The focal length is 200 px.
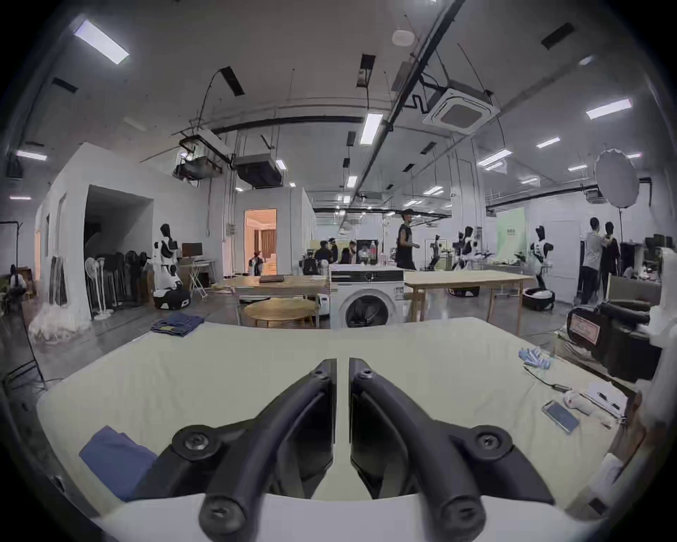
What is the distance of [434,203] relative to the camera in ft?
25.544

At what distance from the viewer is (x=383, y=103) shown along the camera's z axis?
3268mm

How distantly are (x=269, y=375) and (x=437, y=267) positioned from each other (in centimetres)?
699.0

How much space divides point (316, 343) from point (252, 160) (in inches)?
208.67

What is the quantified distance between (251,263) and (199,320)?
100.09 inches

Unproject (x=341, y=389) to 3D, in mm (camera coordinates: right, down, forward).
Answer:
(8, 363, 554)

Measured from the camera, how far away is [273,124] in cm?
327.8

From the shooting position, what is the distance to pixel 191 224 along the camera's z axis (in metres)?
4.638

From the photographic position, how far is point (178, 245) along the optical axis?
416.3cm

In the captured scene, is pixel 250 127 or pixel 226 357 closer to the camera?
pixel 226 357

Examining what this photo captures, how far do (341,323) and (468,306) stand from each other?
2.962 metres

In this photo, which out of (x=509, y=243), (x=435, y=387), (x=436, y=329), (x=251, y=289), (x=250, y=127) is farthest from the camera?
(x=509, y=243)

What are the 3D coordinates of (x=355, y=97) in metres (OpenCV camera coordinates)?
(0.345, -3.692, 3.200)

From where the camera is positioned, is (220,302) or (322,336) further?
(220,302)

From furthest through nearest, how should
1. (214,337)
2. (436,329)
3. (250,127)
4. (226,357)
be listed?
(250,127)
(436,329)
(214,337)
(226,357)

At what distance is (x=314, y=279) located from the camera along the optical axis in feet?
5.737

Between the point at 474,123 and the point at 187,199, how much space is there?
6.957m

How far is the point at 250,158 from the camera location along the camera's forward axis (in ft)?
14.611

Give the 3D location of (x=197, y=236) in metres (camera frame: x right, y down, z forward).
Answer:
(-4.189, -1.026, 4.949)

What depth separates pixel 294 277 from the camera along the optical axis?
73.17 inches

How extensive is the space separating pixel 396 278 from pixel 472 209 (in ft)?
20.184

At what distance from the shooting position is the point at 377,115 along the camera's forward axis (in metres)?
2.812

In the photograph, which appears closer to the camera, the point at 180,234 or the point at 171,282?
the point at 171,282
